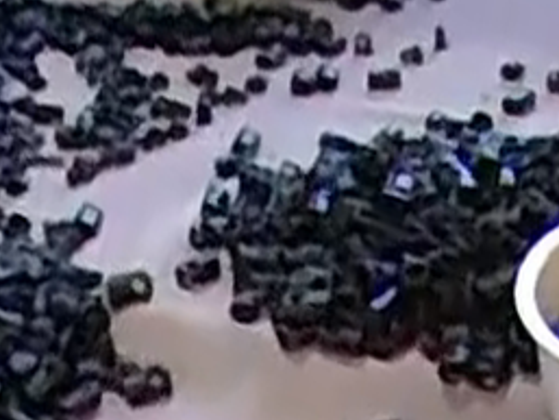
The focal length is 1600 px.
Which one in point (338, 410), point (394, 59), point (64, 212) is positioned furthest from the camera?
point (394, 59)

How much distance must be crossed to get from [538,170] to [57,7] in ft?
1.493

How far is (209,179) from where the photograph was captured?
2.613 ft

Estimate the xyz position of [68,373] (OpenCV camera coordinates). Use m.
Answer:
(-0.087, 0.067, 0.667)

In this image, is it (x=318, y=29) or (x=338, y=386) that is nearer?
(x=338, y=386)

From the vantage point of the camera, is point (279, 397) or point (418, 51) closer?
point (279, 397)

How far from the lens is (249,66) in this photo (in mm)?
946

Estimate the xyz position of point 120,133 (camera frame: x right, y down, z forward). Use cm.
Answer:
(-8.6, -4.1, 87.1)

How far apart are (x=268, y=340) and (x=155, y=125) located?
255mm

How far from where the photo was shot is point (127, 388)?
666mm

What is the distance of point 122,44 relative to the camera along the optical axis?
0.992 meters

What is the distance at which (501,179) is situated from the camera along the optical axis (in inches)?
27.06

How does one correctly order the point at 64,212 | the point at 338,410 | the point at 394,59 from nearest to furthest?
the point at 338,410, the point at 64,212, the point at 394,59

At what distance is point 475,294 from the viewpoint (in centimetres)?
63.5

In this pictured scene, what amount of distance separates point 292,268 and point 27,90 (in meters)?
0.328

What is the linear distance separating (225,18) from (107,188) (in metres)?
0.231

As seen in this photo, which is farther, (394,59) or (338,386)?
(394,59)

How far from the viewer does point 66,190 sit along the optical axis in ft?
2.670

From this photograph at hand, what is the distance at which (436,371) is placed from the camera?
0.627 m

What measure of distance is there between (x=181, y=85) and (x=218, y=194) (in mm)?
173

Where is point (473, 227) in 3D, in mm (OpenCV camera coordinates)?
(80, 7, 662)

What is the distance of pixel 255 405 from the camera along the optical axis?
644 millimetres

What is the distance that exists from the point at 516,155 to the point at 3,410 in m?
0.246
